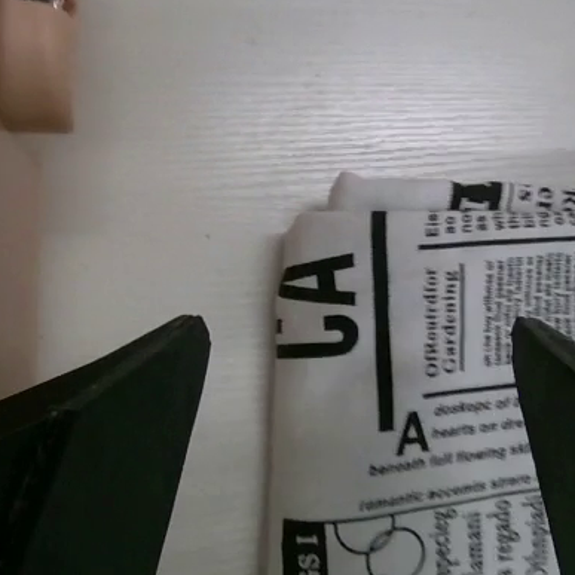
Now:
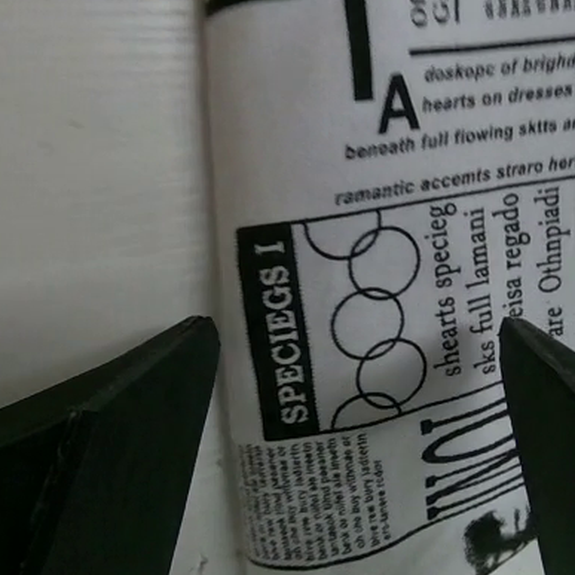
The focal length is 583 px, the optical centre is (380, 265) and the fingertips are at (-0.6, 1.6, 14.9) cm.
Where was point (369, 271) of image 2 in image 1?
[383, 564]
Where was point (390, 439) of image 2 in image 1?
out of view
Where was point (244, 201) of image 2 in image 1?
[290, 500]
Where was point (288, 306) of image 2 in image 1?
out of view
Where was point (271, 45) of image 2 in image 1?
[319, 389]
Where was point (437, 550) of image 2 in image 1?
out of view
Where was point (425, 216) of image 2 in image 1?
[431, 519]
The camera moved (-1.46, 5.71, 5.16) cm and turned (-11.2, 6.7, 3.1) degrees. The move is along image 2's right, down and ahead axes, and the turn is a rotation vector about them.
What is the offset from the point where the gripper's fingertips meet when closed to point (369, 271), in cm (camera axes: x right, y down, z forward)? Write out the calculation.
In image 1: (383, 564)
Lens distortion: small
Corrected for the turn = (383, 564) rotated by (11.2, -6.7, -3.1) degrees = (329, 434)
Disparity in y = 434 - 271 = 163 px
Pixels from centre = 434 - 265 = 169 px
Depth = (focal length * move down - pixels from centre * move ahead) / disparity = (583 * 5.71 - 169 * 5.16) / 163 = (3328.93 - 872.04) / 163 = 2456.89 / 163 = 15.1 cm
Right of the camera = (x - centre x) * depth / focal length = (369 - 380) * 15.1 / 583 = -0.3 cm
Down from the camera = (y - centre y) * depth / focal length = (271 - 265) * 15.1 / 583 = 0.2 cm
Offset = (right, down, depth) - fingertips = (-0.3, 0.2, 15.1) - (-0.6, 1.6, 14.9) = (0.3, -1.4, 0.2) cm
If I closed now, would that point be between the fingertips? maybe
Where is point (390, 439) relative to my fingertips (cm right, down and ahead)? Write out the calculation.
In image 1: out of view, so can't triangulate
Depth ≈ 16.0 cm
Right of the camera = (x - centre x) * depth / focal length = (390 - 380) * 16.0 / 583 = 0.3 cm
Down from the camera = (y - centre y) * depth / focal length = (439 - 265) * 16.0 / 583 = 4.8 cm
Offset = (right, down, depth) - fingertips = (0.3, 4.8, 16.0) - (-0.6, 1.6, 14.9) = (0.9, 3.2, 1.1) cm
If I closed now, would that point be between the fingertips? no
